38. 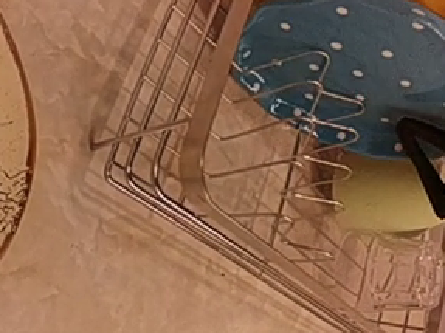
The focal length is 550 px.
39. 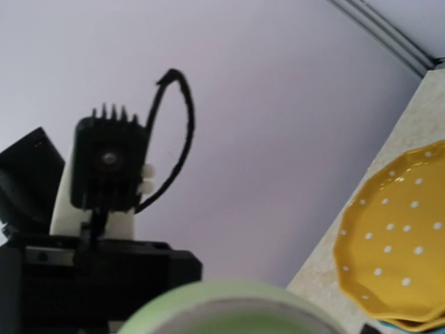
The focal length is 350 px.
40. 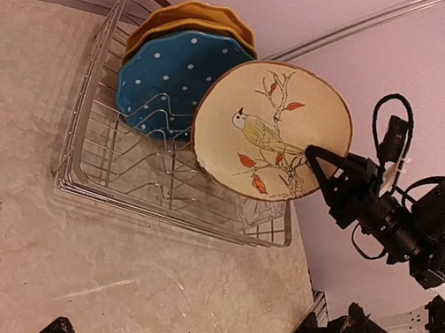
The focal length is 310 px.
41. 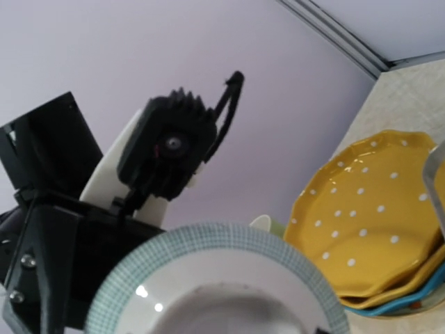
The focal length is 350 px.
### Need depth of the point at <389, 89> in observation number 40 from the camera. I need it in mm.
757 millimeters from the camera.

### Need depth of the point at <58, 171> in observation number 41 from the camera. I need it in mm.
Estimated at 231 millimeters.

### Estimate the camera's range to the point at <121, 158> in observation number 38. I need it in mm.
The camera is 350 millimeters from the point at <121, 158> in observation number 38.

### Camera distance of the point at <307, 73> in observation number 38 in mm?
The camera is 395 millimeters from the point at <307, 73> in observation number 38.

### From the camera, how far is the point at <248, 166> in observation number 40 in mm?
It's 420 millimeters away.

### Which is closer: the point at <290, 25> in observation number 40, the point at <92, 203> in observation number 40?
Should be the point at <92, 203> in observation number 40.

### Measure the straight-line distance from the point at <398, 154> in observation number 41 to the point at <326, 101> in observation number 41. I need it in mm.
Close to 341 millimeters.

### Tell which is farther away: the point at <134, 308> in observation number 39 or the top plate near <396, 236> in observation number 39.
The top plate near <396, 236> in observation number 39, it's more distant.

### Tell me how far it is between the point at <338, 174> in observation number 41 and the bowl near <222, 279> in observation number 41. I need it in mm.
About 351 millimeters apart.

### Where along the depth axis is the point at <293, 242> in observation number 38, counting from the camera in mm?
I'd say 500 millimeters.

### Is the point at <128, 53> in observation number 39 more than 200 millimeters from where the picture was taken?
Yes.

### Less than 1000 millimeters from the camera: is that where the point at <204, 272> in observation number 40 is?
Yes.

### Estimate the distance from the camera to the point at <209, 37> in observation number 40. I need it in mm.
The point at <209, 37> in observation number 40 sits about 342 millimeters away.

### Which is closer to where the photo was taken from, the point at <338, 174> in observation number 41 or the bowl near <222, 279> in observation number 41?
Going with the bowl near <222, 279> in observation number 41.

